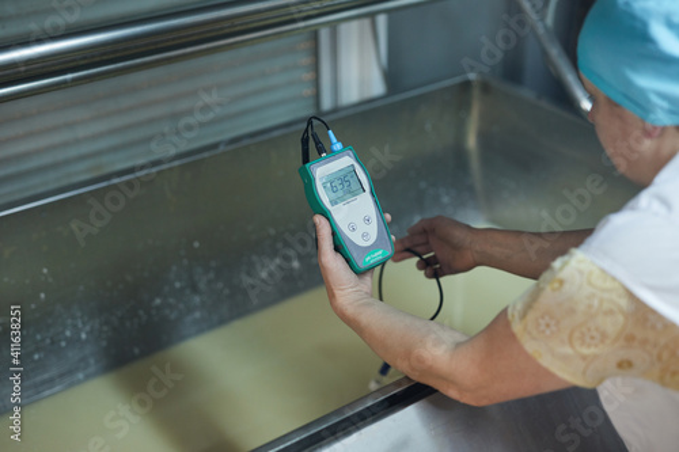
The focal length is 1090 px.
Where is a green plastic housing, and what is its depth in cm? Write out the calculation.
Location: (338, 234)
Edge pixels: (314, 160), (376, 265)
Apparent size = sqrt((376 - 314)^2 + (265 - 160)^2) = 122 px
True size: about 15.0 cm
Depth = focal length * true size / apparent size = 1090 * 15.0 / 122 = 134.0 cm
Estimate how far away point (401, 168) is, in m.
1.93
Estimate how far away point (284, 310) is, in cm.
178.0
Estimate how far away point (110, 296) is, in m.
1.67
